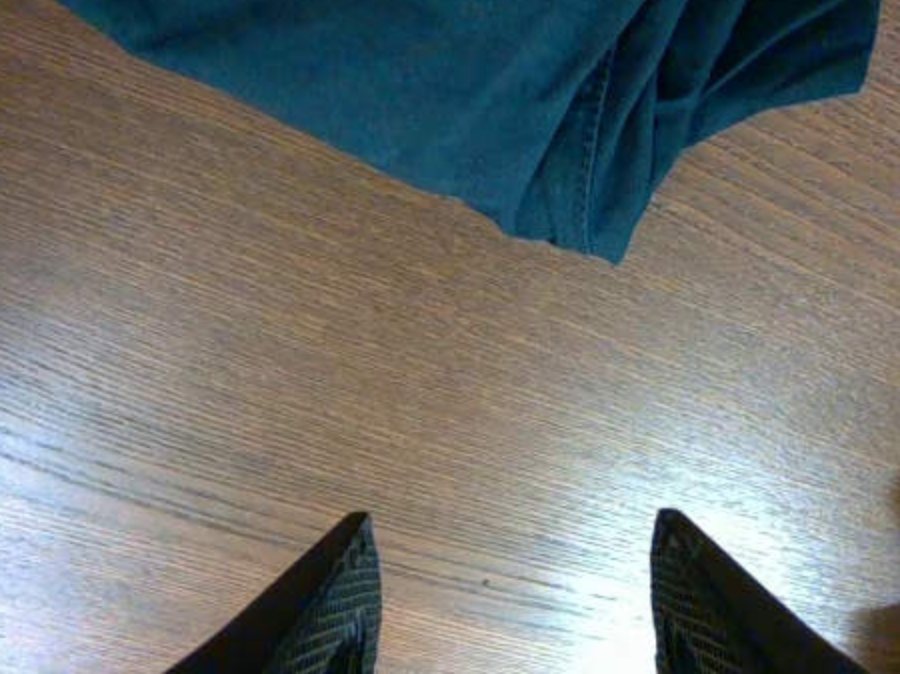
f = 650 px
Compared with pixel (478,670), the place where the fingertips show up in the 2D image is higher.
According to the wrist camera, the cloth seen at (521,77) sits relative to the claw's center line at 56 mm up.
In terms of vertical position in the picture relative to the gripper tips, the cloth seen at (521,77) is further up.
